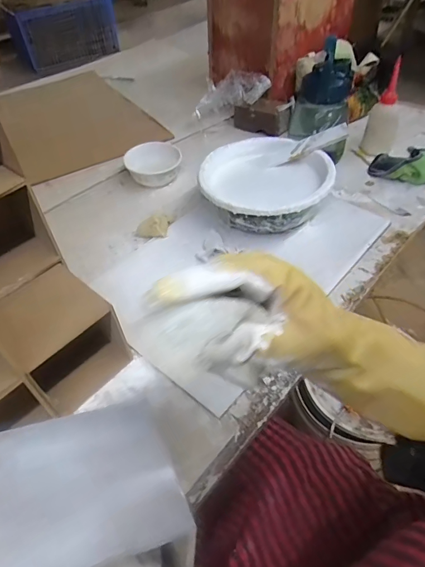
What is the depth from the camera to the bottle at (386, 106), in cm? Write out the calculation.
Edge pixels: (400, 56), (370, 156)
Actual size across the view ≈ 20.9 cm
Size in the image = √((400 − 370)² + (156 − 56)²) = 104 px
Focal length ≈ 390 px
Depth = focal length × actual size ÷ size in the image = 390 × 20.9 ÷ 104 = 78.4 cm
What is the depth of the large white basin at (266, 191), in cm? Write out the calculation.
Edge pixels: (197, 179), (335, 179)
Actual size across the view ≈ 23.9 cm
Size in the image = 335 − 197 = 138 px
Depth = focal length × actual size ÷ size in the image = 390 × 23.9 ÷ 138 = 67.5 cm
